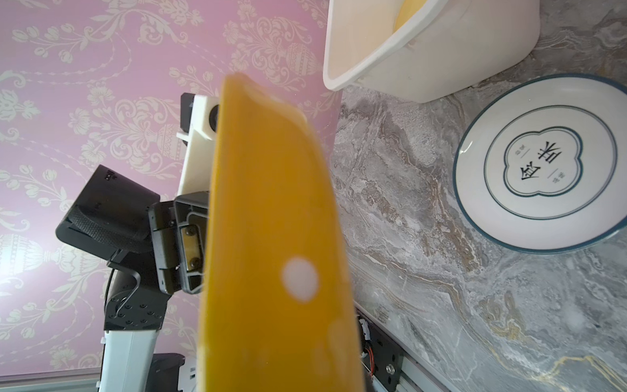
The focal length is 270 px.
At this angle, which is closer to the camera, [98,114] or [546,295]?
[546,295]

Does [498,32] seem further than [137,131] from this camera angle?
No

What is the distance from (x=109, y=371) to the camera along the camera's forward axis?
1.017 ft

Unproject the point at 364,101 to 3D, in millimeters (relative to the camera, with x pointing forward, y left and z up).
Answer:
(630, -118, 206)

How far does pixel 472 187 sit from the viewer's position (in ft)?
1.21

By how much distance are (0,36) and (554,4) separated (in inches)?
35.19

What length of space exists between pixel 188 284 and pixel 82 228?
120mm

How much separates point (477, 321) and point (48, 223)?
800mm

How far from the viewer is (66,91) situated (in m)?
0.52

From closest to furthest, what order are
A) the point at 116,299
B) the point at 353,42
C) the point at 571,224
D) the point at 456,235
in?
the point at 116,299 → the point at 571,224 → the point at 456,235 → the point at 353,42

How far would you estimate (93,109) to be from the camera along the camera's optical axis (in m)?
0.55

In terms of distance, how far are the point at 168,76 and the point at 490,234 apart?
68.7cm

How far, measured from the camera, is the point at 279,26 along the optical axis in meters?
0.71

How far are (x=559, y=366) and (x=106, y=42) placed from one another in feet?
2.86

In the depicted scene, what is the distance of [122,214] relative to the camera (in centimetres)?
22.7

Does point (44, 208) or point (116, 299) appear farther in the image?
point (44, 208)

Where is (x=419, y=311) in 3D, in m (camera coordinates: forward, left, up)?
(0.435, -0.163, -0.167)

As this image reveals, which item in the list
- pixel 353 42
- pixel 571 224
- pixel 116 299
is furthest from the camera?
pixel 353 42

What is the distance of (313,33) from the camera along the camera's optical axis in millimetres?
752

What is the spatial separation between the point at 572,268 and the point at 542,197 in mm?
70

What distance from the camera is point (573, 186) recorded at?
0.942 feet

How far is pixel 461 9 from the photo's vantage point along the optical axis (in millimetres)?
269

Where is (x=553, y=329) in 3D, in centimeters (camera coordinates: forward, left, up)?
(29.3, -24.2, -12.6)
